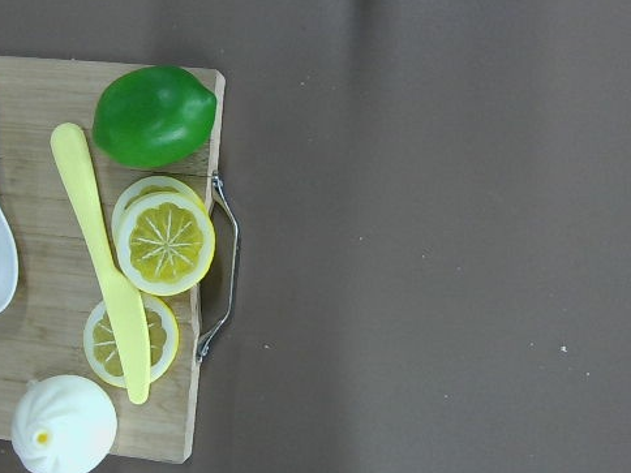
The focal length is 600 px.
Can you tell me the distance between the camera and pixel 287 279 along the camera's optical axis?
0.37 m

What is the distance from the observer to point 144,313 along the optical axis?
35.6cm

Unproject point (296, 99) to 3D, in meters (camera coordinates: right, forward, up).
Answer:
(-0.012, 0.373, 0.084)

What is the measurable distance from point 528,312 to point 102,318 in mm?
255

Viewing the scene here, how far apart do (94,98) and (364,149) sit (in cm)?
16.8

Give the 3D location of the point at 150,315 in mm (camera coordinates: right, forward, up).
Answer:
(-98, 359, -47)

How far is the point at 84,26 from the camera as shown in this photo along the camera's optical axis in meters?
0.39

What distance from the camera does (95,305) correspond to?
36.8 centimetres

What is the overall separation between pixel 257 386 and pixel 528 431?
16.5cm

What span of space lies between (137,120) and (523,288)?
0.24 m

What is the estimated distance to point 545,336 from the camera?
0.35 meters

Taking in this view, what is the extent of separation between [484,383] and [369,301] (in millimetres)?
84

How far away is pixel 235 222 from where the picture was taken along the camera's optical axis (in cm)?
36.8

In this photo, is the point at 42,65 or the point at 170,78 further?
the point at 42,65

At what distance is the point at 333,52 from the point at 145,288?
0.18 meters

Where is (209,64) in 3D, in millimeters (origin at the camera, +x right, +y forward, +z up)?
(-67, 380, 108)

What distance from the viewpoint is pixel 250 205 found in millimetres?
375

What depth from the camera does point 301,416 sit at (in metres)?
0.37

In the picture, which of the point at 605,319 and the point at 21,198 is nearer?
the point at 605,319

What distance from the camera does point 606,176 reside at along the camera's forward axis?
35.3cm

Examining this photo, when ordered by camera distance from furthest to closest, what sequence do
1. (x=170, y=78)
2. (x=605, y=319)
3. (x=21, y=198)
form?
(x=21, y=198) > (x=605, y=319) > (x=170, y=78)

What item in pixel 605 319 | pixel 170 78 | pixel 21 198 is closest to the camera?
pixel 170 78
